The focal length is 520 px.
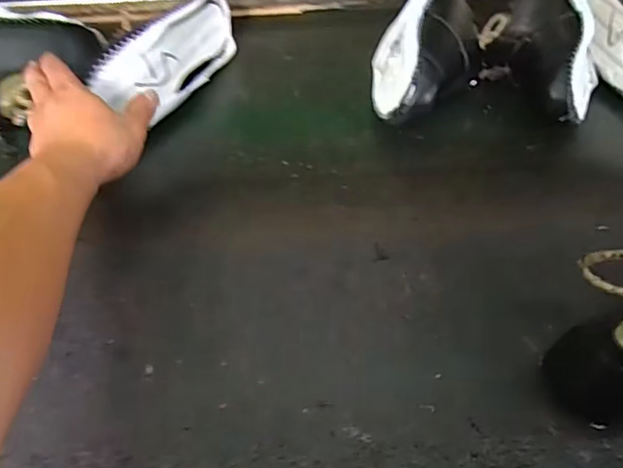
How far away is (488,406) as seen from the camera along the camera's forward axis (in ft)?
1.163

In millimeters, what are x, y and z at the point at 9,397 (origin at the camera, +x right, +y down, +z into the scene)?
(-134, 73, 221)

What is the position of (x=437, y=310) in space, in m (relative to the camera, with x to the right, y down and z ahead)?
(0.097, 0.060, 0.406)

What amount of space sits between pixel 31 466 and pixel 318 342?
20.8cm

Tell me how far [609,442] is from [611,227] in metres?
0.195

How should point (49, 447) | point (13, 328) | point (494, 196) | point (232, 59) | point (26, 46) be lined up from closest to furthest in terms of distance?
point (13, 328)
point (49, 447)
point (494, 196)
point (26, 46)
point (232, 59)

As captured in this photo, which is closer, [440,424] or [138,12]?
[440,424]

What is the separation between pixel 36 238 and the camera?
275mm

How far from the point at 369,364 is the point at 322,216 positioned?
14.6 cm

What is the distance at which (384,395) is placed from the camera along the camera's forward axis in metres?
0.357

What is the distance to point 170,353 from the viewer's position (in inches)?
14.83

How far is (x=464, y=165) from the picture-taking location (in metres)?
0.519

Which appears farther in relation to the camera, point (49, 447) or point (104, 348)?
point (104, 348)

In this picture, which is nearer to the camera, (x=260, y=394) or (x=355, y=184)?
(x=260, y=394)

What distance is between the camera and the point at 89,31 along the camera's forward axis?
0.577 meters

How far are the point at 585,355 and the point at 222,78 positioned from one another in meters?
0.465

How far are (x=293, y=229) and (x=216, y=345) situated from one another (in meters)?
0.126

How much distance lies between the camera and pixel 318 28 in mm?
700

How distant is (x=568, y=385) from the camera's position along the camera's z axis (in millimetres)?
359

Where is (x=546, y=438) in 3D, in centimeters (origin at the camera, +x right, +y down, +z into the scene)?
(15.2, 13.3, 34.0)

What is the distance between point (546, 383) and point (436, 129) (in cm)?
28.0

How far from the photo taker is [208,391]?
0.358 metres

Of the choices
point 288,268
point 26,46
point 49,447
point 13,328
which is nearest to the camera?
point 13,328
